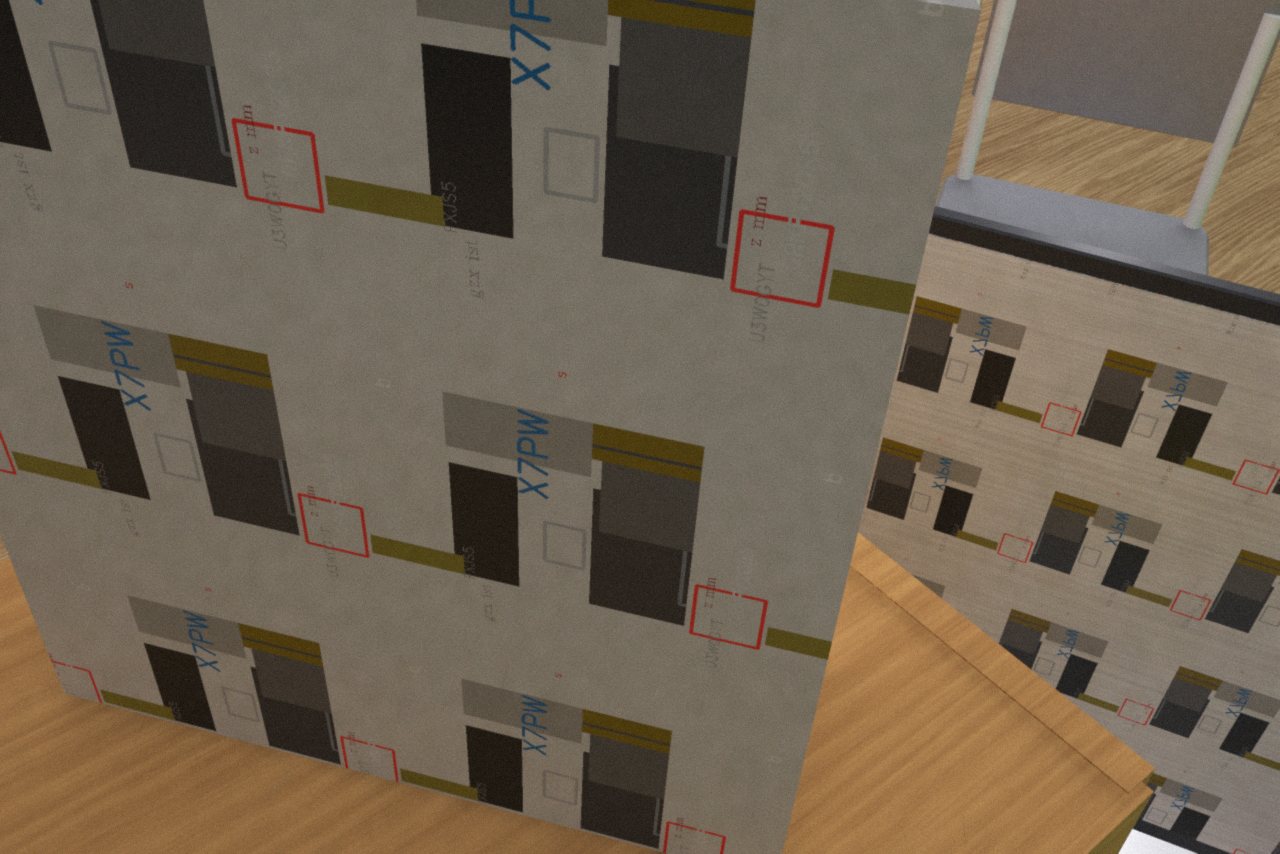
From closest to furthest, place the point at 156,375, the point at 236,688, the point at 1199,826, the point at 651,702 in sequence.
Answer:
1. the point at 156,375
2. the point at 651,702
3. the point at 236,688
4. the point at 1199,826

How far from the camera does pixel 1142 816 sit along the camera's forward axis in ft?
2.163

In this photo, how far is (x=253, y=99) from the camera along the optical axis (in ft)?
0.608

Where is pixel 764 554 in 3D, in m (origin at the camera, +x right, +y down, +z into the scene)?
(0.022, 0.022, 0.218)

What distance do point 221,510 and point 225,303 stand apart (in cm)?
5.4

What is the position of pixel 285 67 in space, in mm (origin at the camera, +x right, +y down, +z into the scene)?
(-51, -52, 180)

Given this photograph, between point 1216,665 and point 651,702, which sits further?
point 1216,665

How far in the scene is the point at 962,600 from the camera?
2.036ft

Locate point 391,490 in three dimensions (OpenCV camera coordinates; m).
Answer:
(-0.046, 0.012, 0.232)

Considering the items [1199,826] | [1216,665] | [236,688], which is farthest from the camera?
[1199,826]

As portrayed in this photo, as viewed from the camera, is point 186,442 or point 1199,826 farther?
point 1199,826

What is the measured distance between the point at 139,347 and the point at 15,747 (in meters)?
0.132

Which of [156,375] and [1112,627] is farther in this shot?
[1112,627]

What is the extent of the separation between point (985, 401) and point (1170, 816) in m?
0.269

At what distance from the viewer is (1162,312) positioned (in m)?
0.488

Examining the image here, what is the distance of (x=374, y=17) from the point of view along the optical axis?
17.2 centimetres

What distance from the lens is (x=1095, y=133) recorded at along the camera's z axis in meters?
3.322

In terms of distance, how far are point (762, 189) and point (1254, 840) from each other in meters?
0.601

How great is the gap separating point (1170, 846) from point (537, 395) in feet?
2.421

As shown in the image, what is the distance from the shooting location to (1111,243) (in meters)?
2.025

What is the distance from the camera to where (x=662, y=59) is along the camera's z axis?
0.540ft

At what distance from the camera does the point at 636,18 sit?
0.162m
